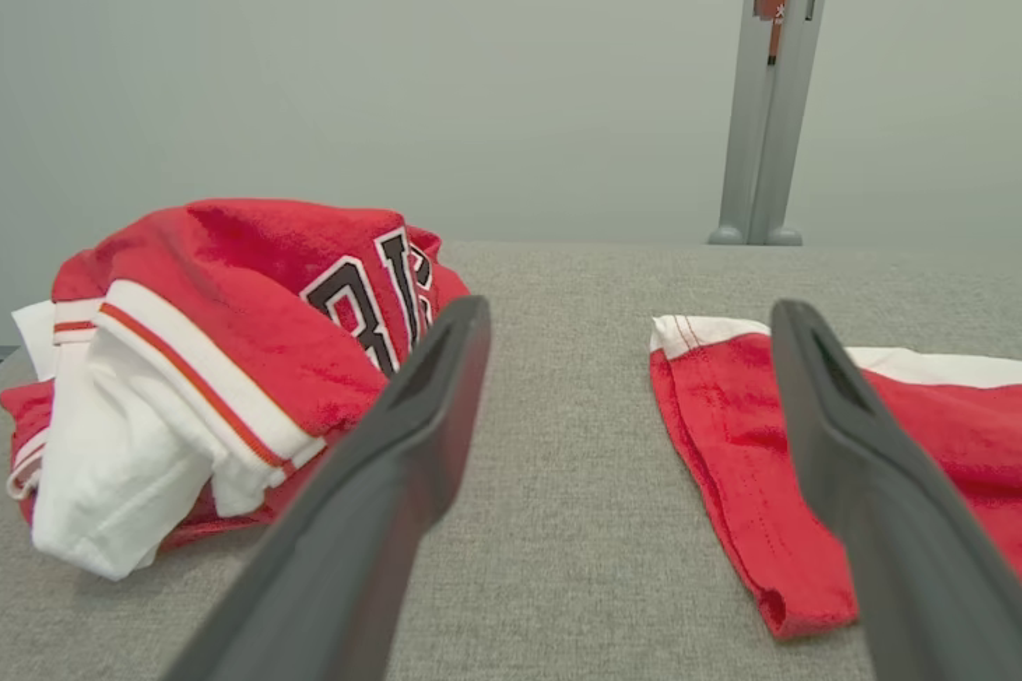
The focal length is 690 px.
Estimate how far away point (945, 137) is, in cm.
73.4
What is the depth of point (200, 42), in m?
0.654
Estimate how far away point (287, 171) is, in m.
0.722
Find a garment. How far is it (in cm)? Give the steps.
Position in the image: (245, 311)
Edges: (38, 549), (323, 207)
Span in pixels = sqrt((323 - 38)^2 + (549 - 207)^2) = 445 px
Actual span ≈ 13.5 cm
Depth = focal length * actual span / span in pixels = 690 * 13.5 / 445 = 20.9 cm
